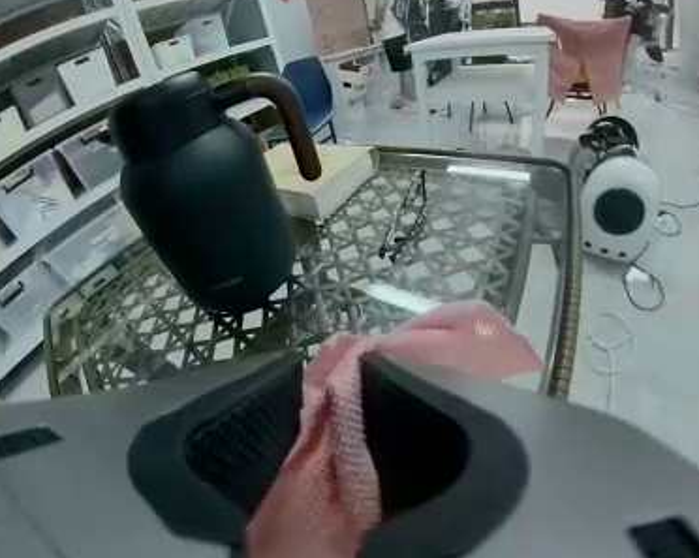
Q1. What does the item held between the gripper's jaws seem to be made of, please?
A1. It seems to be made of soft, textured fabric.

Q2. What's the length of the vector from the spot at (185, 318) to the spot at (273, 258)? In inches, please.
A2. 5.8

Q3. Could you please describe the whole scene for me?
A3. The gripper is holding a pink cloth in front of a glass-topped table, on which stand a dark jug, a thick book-like object and a pair of glasses. Shelves with storage bins line the left side, and a white table, chairs and a few people are in the background. A rounded white device with a dark circular front sits on the pale floor to the right, near some cables.

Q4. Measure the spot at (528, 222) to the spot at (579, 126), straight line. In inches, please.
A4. 97.5

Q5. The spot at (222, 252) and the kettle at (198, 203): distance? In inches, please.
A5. 1.9

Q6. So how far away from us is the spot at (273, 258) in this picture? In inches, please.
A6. 10.2

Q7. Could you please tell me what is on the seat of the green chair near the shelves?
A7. The chair near the shelves is actually blue rather than green, and I can't clearly see anything on its seat.

